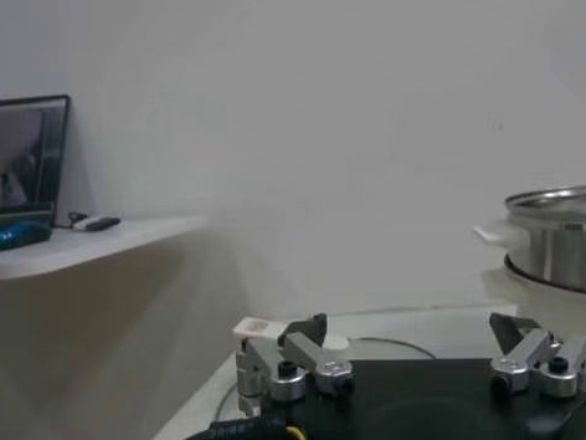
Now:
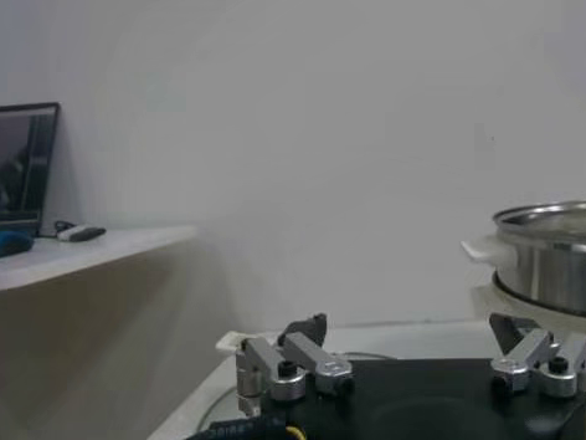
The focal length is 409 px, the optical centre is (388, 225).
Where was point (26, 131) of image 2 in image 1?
[37, 124]
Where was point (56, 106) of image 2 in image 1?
[66, 98]
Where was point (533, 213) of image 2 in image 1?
[543, 198]
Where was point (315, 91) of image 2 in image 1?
[323, 79]
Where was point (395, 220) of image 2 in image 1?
[404, 207]
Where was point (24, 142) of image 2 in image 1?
[35, 135]
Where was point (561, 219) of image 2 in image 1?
[572, 203]
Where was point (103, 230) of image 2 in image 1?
[118, 220]
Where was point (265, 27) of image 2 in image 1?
[271, 16]
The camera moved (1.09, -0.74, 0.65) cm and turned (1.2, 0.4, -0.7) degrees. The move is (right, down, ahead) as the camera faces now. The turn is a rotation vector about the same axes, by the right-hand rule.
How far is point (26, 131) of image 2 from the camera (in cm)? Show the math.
Same point in image 1: (37, 124)
Lens distortion: small
Without the rotation = (37, 124) rotated by (-1.2, -0.4, 0.7) degrees = (35, 128)
Parallax in x = 35 - 26 = 9 px, too small to triangulate
Estimated depth ≈ 69.1 cm
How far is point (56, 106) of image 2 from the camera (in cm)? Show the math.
Same point in image 1: (66, 98)
Lens distortion: small
Without the rotation = (66, 98) rotated by (-1.2, -0.4, 0.7) degrees = (65, 103)
Parallax in x = 65 - 56 = 9 px, too small to triangulate
Estimated depth ≈ 70.3 cm
